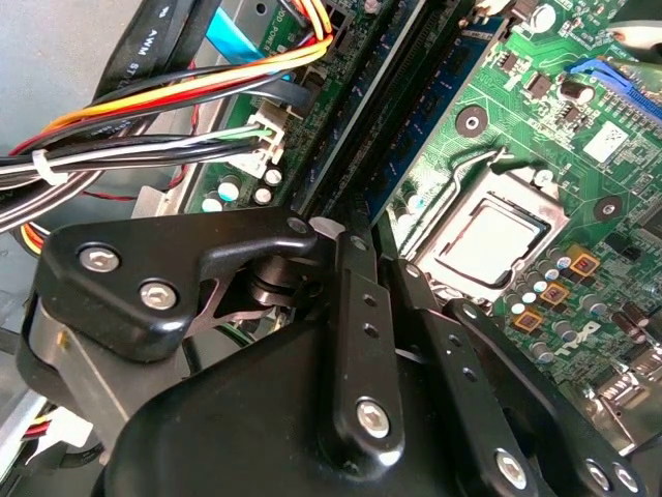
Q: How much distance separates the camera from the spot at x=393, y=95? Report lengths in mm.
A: It's roughly 142mm from the lens.
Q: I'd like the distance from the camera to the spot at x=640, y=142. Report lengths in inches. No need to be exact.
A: The depth is 6in.
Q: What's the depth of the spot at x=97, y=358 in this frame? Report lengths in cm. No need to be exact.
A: Around 7cm.
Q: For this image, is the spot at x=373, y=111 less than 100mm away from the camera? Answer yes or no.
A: no
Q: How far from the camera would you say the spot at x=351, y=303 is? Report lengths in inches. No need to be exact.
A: Depth: 4in.
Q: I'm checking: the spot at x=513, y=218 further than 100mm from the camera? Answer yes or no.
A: yes
